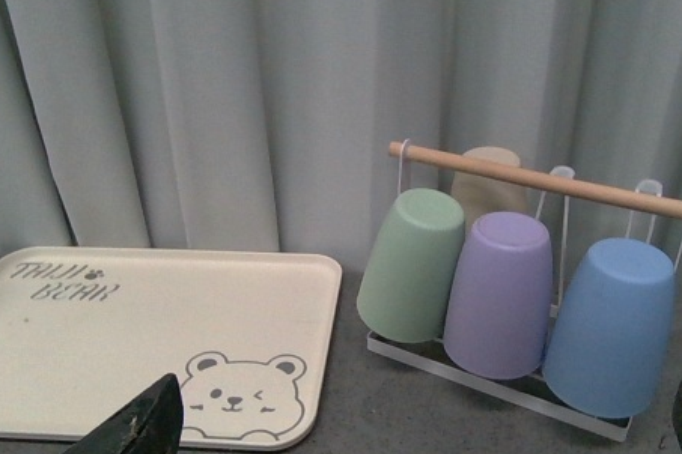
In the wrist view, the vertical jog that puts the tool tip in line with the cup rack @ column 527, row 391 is 26.5 centimetres down.
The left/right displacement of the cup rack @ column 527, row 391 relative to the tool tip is 12.0 centimetres right.
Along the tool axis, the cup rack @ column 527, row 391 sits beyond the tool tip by 28.5 centimetres.
